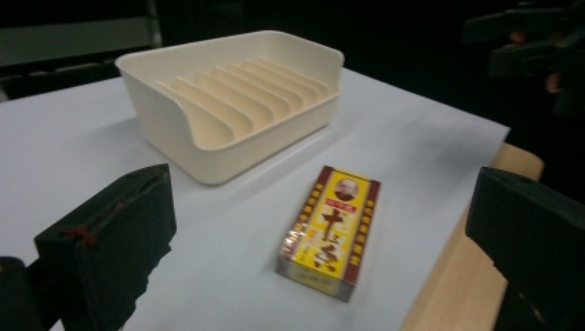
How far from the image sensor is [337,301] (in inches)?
8.38

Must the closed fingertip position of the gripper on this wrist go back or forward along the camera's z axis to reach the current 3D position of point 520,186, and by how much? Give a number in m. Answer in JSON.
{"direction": "back", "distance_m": 0.039}

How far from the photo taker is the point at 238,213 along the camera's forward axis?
0.880 feet

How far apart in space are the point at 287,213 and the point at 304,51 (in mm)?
237

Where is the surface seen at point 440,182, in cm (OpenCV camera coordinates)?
(17.0, 2.0, 33.8)

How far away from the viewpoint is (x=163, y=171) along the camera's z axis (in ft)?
0.25

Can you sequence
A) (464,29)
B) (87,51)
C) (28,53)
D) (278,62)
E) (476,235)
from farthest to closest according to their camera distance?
1. (87,51)
2. (28,53)
3. (278,62)
4. (464,29)
5. (476,235)

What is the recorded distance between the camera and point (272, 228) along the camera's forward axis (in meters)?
0.26

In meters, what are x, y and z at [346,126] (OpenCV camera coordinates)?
(0.078, -0.054, 0.415)

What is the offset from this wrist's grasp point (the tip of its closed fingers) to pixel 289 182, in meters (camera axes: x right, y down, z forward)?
(-0.013, 0.012, 0.197)

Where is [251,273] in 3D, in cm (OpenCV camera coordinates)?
(-2.9, 8.1, 22.3)

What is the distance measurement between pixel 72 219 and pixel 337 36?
108.3cm

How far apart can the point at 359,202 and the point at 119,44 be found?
185.2 cm

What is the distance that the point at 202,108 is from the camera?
0.28 metres

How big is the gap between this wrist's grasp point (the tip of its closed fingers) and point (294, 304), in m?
0.13

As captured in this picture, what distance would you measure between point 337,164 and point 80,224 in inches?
11.92

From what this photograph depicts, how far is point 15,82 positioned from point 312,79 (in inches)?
82.49

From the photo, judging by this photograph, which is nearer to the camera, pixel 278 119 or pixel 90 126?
pixel 278 119

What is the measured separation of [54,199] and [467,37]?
17.32 inches

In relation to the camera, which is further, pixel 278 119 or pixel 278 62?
pixel 278 62

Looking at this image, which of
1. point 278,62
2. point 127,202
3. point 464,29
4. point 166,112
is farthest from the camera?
point 278,62

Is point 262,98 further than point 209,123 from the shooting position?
Yes

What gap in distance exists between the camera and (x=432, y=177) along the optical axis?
344mm

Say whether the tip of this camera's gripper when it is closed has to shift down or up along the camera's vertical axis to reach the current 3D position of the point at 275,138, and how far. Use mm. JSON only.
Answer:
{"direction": "up", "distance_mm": 35}

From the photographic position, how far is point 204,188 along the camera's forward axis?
0.949 feet

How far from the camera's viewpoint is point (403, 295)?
22.2 centimetres

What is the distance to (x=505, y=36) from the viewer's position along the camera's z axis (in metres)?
0.31
